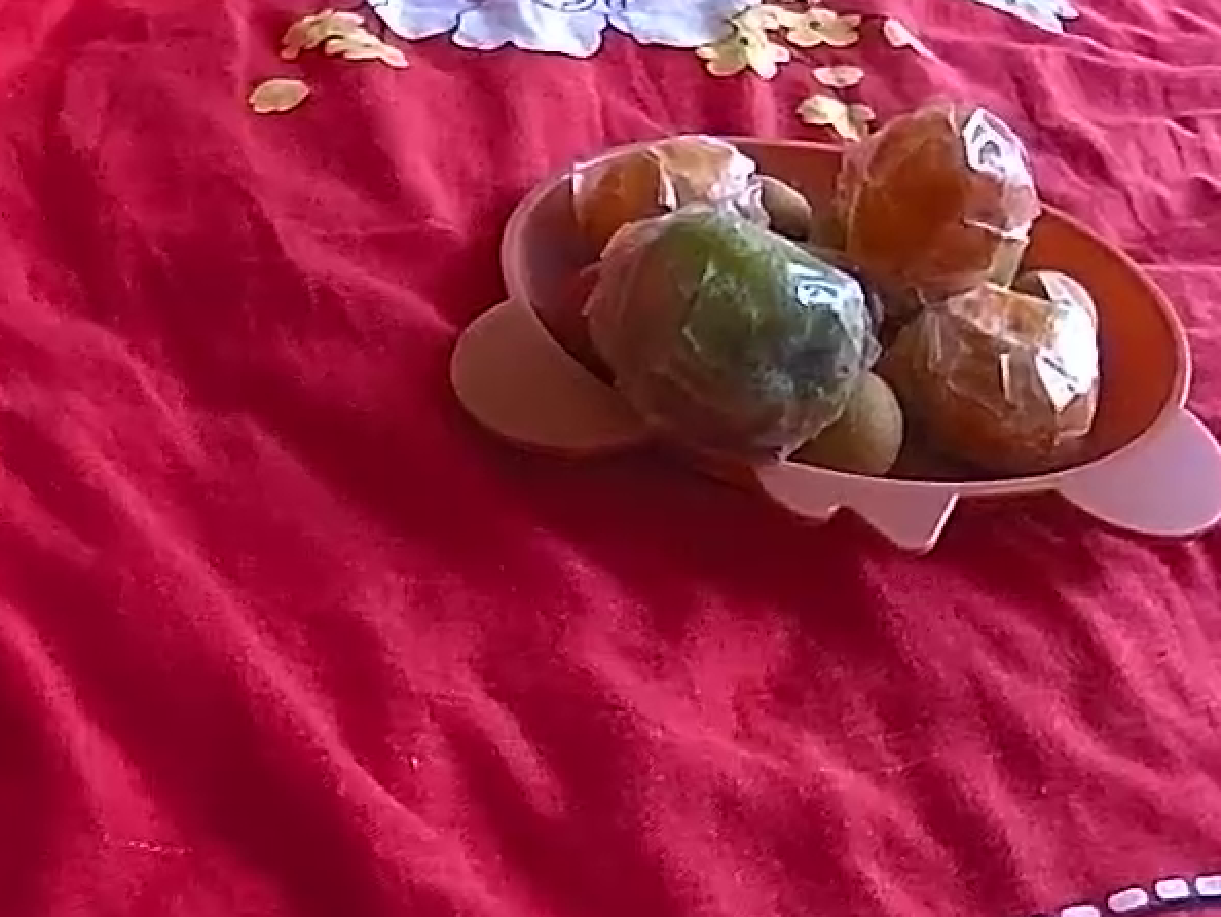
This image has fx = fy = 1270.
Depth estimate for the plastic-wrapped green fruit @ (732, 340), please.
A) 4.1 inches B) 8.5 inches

B

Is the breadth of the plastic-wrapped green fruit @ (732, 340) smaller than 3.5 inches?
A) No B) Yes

B

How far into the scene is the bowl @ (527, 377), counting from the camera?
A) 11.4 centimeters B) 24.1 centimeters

B

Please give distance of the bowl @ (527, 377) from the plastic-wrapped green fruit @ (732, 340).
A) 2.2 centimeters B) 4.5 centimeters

B

